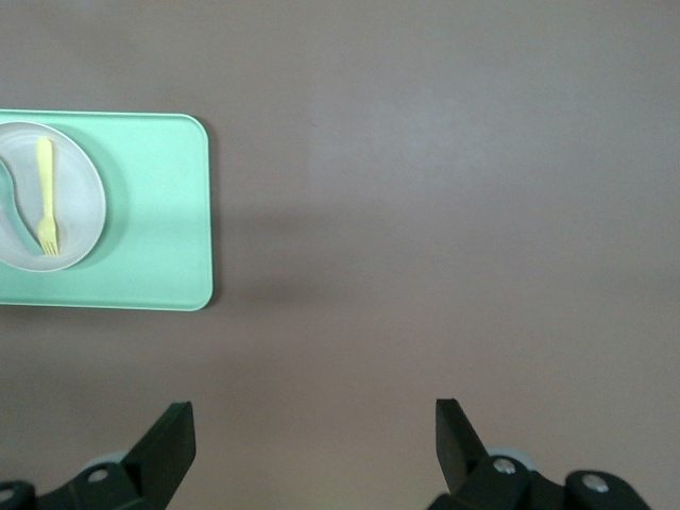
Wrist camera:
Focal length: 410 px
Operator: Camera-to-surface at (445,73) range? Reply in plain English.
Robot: I'd say 51.5 centimeters.
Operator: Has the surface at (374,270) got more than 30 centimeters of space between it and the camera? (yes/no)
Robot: yes
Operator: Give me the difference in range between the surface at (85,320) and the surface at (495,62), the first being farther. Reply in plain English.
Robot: The surface at (85,320) is farther by 8.8 centimeters.
